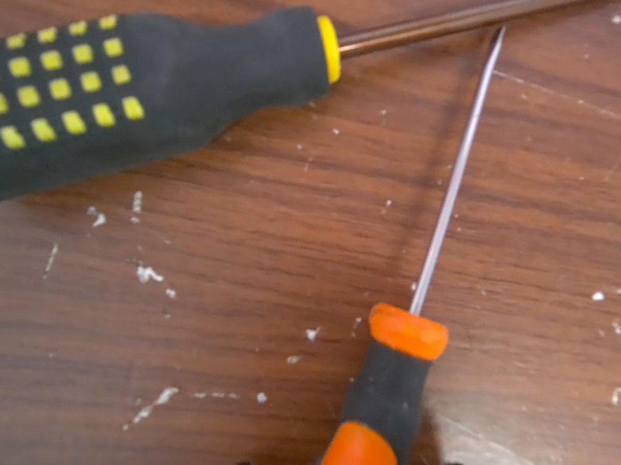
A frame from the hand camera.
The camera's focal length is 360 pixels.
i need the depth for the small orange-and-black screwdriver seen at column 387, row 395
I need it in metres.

0.079

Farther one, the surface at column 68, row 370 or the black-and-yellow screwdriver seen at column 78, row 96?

surface at column 68, row 370

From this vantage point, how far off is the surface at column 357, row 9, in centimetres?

10.0

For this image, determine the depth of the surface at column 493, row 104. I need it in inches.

3.8

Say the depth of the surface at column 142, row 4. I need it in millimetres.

102

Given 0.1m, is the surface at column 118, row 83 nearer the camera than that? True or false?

true

